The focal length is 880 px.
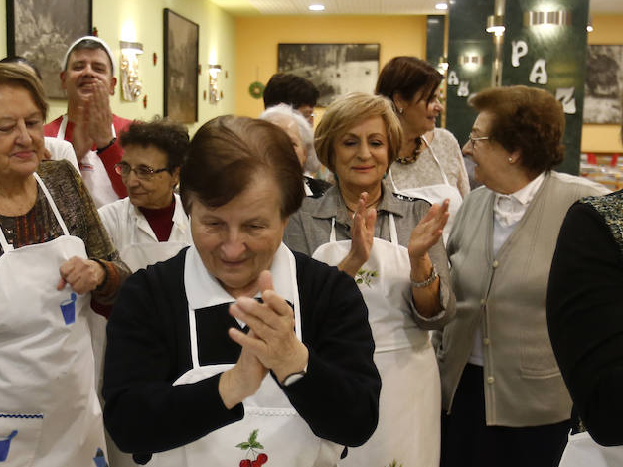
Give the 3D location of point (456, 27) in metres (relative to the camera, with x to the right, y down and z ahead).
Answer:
(1.84, -2.62, 11.59)

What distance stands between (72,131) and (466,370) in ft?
6.11

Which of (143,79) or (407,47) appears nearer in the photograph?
(143,79)

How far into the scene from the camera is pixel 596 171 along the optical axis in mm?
9417

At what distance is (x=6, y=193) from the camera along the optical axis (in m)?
2.31

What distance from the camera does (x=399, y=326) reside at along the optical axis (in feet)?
8.35

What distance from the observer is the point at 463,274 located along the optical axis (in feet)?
9.09

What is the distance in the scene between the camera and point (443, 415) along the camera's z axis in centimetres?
287

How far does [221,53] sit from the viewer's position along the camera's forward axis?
1550 cm

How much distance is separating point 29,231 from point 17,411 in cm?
48

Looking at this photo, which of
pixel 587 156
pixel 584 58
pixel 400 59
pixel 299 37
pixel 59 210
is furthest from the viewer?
pixel 299 37

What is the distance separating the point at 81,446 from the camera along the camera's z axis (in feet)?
7.72

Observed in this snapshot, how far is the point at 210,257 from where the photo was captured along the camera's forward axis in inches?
63.2

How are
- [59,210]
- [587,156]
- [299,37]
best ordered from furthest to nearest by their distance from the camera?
[299,37] → [587,156] → [59,210]

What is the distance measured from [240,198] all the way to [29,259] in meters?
0.92

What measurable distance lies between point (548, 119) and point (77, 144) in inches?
73.4

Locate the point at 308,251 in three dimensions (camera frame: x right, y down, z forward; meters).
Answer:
(-0.01, 0.06, 2.54)

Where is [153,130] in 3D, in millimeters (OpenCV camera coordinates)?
(-507, -326, 2809)

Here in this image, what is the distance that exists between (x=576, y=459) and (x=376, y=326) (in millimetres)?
1012

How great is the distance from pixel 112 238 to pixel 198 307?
1.45 m

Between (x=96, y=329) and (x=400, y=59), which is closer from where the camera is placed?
(x=96, y=329)

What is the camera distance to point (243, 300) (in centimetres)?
135

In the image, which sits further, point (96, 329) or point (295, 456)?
point (96, 329)
